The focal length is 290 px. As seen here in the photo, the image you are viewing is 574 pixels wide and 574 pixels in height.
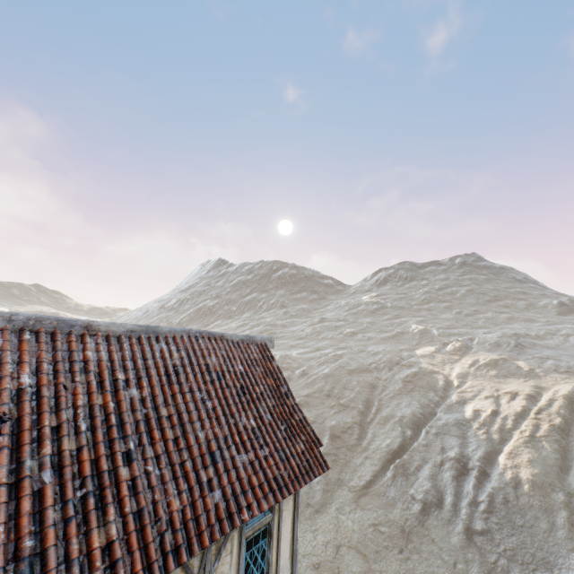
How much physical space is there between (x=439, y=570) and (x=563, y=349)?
41.8 m

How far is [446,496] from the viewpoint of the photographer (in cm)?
2117

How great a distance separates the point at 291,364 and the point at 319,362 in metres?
4.55

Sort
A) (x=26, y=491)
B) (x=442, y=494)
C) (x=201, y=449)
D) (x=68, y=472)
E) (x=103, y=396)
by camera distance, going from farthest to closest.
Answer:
(x=442, y=494), (x=201, y=449), (x=103, y=396), (x=68, y=472), (x=26, y=491)

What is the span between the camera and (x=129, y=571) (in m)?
3.31

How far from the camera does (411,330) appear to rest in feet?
191

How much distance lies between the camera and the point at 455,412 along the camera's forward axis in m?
29.9

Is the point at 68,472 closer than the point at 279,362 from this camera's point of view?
Yes

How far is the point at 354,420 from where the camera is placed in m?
31.2

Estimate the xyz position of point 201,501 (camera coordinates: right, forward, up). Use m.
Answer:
(-1.32, 4.43, -3.31)

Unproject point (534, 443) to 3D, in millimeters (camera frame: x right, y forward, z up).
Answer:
(20589, 23828, -12994)

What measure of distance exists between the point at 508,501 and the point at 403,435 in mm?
9194

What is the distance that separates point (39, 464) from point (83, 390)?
1.09 m

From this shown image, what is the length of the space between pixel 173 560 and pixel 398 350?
168ft

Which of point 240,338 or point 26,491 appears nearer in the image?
point 26,491

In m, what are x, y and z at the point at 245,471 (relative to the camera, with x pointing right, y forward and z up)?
(-0.78, 5.34, -3.43)

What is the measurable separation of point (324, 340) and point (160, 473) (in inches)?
2242

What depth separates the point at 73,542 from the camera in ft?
10.3

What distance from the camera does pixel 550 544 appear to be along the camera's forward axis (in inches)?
679

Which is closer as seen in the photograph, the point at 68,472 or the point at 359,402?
the point at 68,472

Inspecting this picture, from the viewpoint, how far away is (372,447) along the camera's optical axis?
27.3m

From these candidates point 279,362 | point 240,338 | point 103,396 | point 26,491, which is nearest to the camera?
point 26,491

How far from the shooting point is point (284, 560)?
601cm
